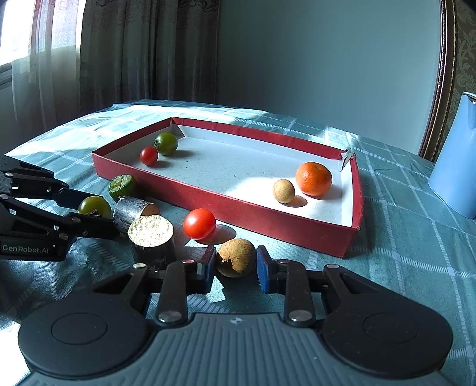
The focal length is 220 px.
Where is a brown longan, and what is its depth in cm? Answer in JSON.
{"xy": [236, 256], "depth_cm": 13.2}
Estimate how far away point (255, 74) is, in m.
1.112
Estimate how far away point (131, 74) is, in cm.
81.5
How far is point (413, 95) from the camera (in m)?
0.667
